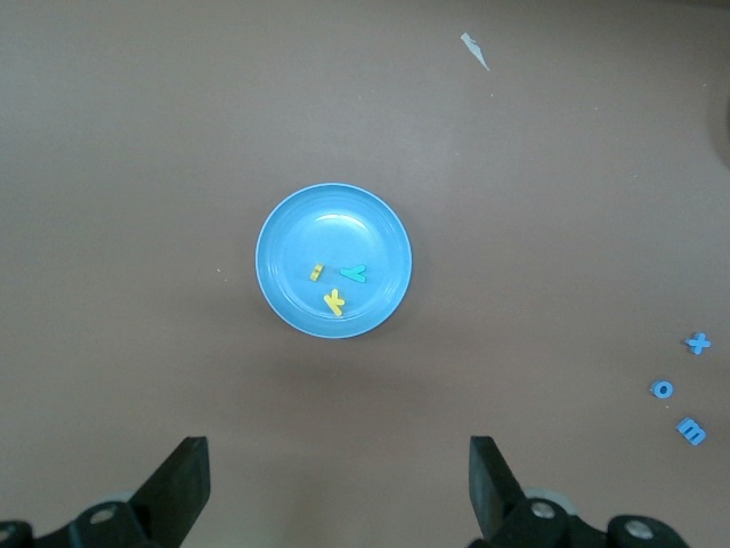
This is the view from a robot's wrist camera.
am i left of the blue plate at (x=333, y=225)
no

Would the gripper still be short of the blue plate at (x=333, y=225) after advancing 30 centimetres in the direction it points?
yes

